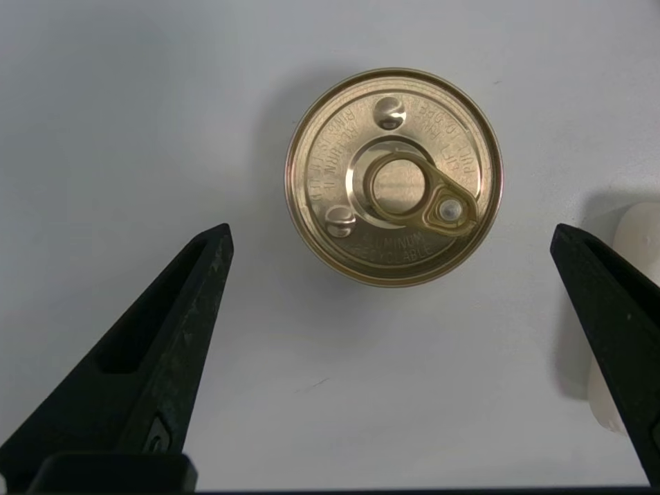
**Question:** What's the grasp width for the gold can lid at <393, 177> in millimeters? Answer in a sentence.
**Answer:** The width of the gold can lid at <393, 177> is 66 millimeters.

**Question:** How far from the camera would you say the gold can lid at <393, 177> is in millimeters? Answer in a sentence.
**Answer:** The distance between the lens and the gold can lid at <393, 177> is 139 millimeters.

